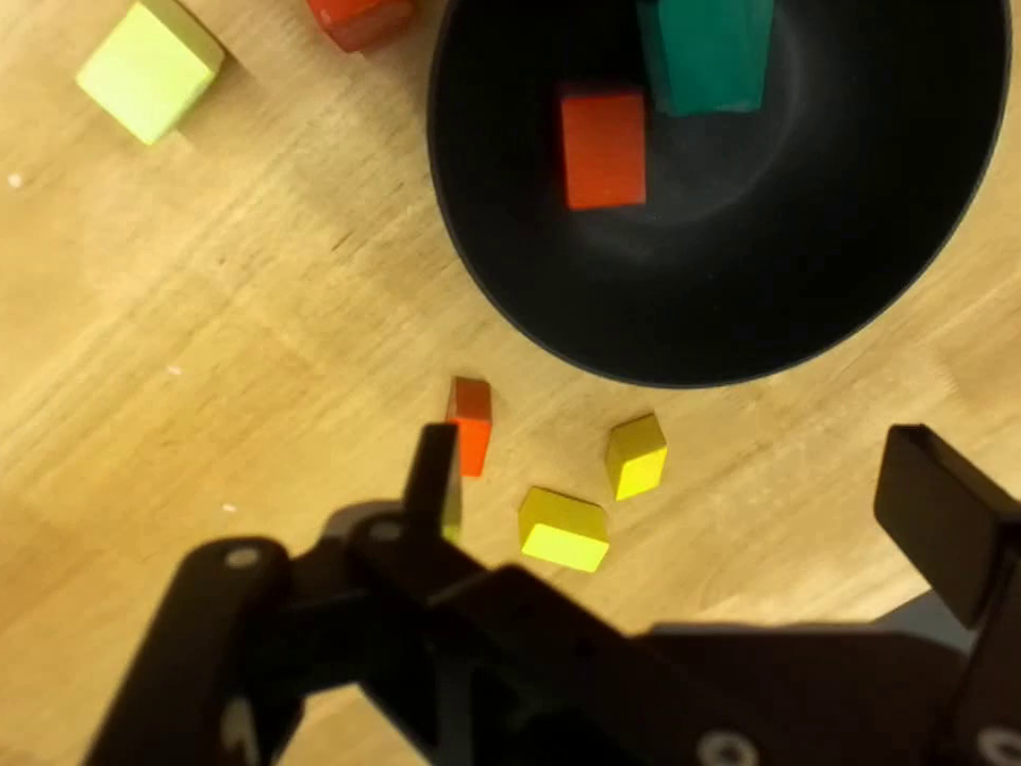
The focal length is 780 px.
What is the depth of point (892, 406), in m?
0.36
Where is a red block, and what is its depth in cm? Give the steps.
Pixel: (603, 118)
Opposite edges: (601, 93), (608, 206)
Size in pixels = sqrt((608 - 601)^2 + (206 - 93)^2) = 113 px
Real size ≈ 3.5 cm
Depth = focal length * real size / size in pixels = 780 * 3.5 / 113 = 24.2 cm
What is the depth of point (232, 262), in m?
0.30
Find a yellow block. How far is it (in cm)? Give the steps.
Pixel: (565, 538)
Opposite edges: (518, 517), (609, 543)
Size in pixels = sqrt((609 - 518)^2 + (543 - 517)^2) = 95 px
Real size ≈ 4.3 cm
Depth = focal length * real size / size in pixels = 780 * 4.3 / 95 = 35.3 cm
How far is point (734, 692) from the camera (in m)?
0.09
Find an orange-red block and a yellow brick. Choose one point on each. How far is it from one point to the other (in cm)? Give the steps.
Orange-red block: at (471, 395), depth ≈ 32.5 cm
Yellow brick: at (636, 450), depth ≈ 33.5 cm
Difference in the image plane ≈ 7.4 cm
Depth difference = 33.5 - 32.5 = 1.0 cm
Distance = sqrt(difference in the image plane^2 + depth difference^2) = sqrt(7.4^2 + 1.0^2) = 7.5 cm
